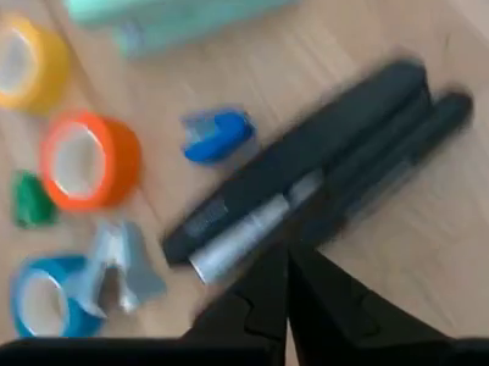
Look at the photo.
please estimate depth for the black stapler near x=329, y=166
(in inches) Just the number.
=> 6.5
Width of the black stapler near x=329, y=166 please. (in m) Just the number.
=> 0.046
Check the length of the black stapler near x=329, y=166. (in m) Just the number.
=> 0.131
